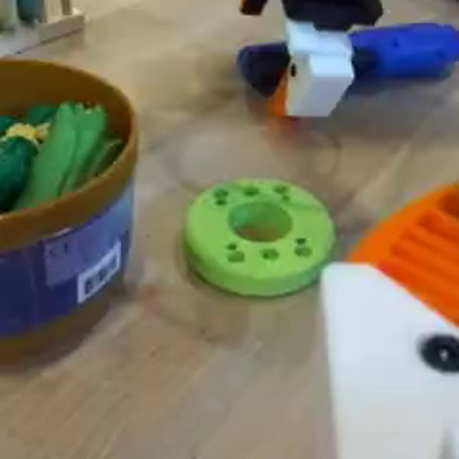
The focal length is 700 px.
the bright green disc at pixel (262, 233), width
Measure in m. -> 0.086 m.
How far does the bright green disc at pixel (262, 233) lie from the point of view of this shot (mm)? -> 426 mm.
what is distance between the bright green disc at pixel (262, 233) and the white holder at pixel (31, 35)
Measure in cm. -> 30.5 cm.
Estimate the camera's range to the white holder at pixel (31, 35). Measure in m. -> 0.594 m.
